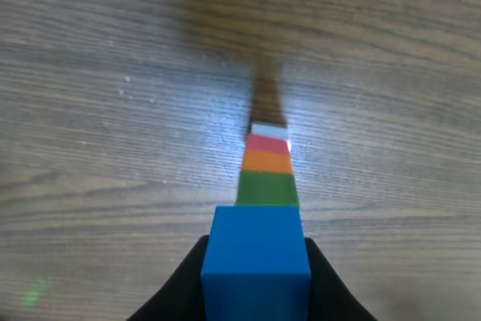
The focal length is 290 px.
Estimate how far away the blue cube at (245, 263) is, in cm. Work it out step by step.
Actual span ≈ 2.7 cm
Endpoints: (203, 263), (308, 263)
Span in the image = 308 - 203 = 105 px
Depth = focal length · actual span / span in the image = 290 · 2.7 / 105 = 7.5 cm
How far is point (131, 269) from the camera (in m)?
0.271
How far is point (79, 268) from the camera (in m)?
0.270
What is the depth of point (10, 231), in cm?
24.9
